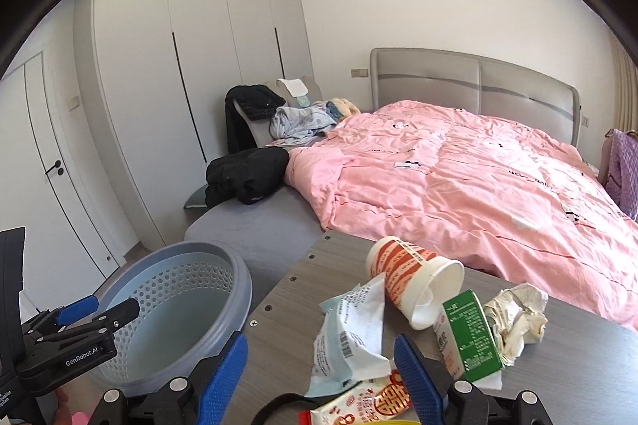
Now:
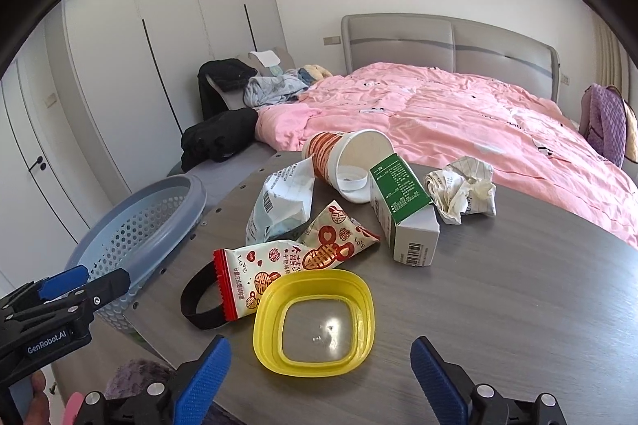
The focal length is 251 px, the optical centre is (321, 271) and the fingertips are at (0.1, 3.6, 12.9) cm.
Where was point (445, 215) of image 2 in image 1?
[504, 361]
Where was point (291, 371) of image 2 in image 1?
out of view
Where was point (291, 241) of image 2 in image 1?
[365, 384]
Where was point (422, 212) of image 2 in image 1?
[494, 375]
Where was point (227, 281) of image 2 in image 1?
out of view
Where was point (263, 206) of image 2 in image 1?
[340, 348]
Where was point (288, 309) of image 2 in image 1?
out of view
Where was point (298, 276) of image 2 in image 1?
[373, 424]
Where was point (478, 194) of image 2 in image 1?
[532, 330]
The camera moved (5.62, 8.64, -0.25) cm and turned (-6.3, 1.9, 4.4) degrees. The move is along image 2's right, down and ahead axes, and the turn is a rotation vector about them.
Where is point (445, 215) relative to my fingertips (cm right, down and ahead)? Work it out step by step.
Match in image 1: (504, 361)
Lens distortion: too large to triangulate
Depth by eye ~ 17.3 cm
Right of the camera ~ 9.5 cm
Down from the camera ~ -4.2 cm
From the fingertips = (right, down, depth) - fingertips = (9.5, -4.2, 17.3) - (0.1, 3.6, 12.9) = (9.4, -7.8, 4.4) cm
Between the fingers? no
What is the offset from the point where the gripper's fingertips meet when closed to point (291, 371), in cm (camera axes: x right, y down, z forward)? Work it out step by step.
Match in image 1: out of view, so can't triangulate
Depth by eye ~ 13.5 cm
Right of the camera ~ -1.8 cm
Down from the camera ~ 5.7 cm
From the fingertips = (right, down, depth) - fingertips = (-1.8, 5.7, 13.5) - (0.1, 3.6, 12.9) = (-1.9, 2.1, 0.6) cm
Between the fingers? no
